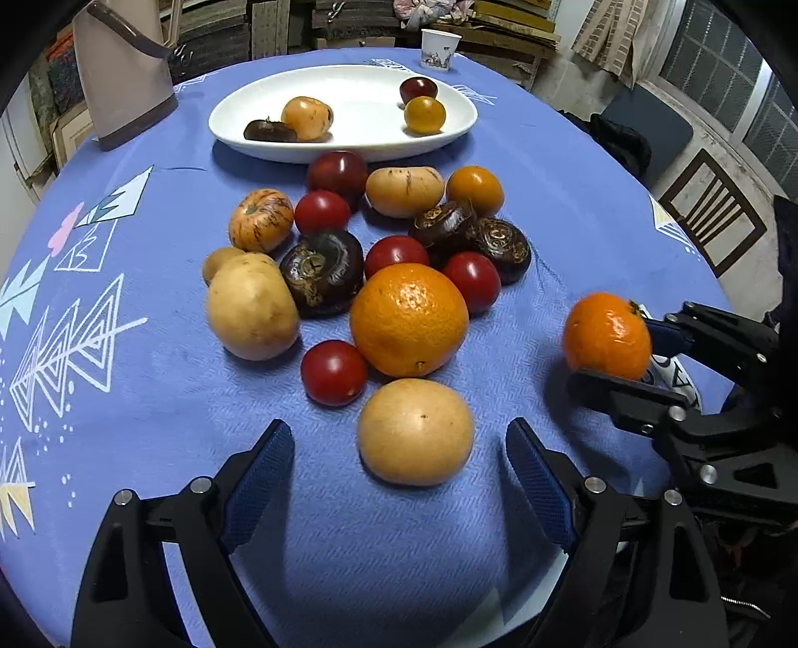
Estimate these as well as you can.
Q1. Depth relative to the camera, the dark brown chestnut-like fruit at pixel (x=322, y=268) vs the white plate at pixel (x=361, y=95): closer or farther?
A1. Closer

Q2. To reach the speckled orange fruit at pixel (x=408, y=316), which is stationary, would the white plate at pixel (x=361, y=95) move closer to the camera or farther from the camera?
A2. Closer

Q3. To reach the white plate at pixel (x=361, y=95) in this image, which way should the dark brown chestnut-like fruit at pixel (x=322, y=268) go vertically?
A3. Up

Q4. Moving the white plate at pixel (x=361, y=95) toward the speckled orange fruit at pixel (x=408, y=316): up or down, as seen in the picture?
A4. Down

